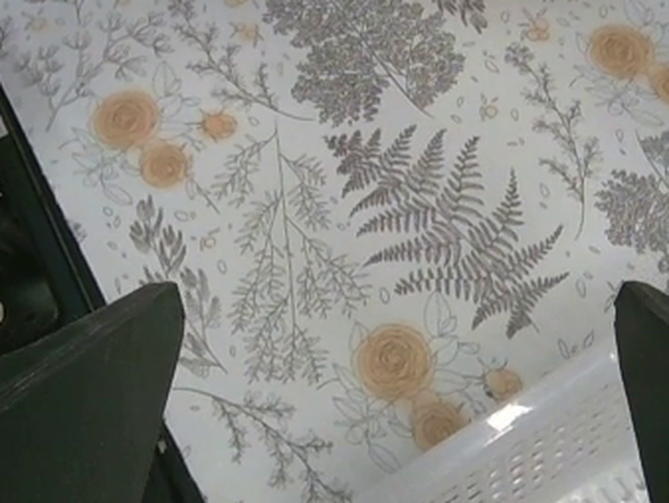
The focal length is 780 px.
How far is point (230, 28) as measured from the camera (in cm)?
48.8

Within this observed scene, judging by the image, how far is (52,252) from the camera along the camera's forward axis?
1.469ft

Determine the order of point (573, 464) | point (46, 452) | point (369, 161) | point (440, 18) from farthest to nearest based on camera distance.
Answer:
point (440, 18), point (369, 161), point (573, 464), point (46, 452)

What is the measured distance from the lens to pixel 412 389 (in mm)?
399

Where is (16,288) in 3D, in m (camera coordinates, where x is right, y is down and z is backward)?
(-0.169, 0.019, -0.433)

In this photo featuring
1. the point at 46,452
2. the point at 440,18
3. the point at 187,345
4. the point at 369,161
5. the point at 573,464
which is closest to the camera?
the point at 46,452

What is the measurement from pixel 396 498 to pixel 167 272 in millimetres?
203

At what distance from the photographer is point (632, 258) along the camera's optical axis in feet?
1.36

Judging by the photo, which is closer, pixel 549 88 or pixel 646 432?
pixel 646 432

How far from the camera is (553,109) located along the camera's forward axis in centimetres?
44.9

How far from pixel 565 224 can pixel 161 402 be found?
32.5cm

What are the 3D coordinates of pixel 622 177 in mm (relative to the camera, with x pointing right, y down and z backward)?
(165, -42, -431)

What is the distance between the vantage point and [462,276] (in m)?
0.42

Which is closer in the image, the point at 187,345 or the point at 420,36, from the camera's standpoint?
the point at 187,345

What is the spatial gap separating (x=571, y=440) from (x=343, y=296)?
5.62 inches

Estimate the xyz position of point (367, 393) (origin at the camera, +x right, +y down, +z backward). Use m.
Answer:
(0.017, 0.071, -0.401)

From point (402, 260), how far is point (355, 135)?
0.270ft

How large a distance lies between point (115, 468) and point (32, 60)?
42.7 cm

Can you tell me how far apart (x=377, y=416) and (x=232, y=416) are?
0.238 feet

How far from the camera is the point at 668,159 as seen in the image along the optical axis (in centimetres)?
43.2

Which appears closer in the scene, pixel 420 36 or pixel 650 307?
pixel 650 307

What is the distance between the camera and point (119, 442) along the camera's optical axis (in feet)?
0.40

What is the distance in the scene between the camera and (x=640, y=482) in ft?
1.22
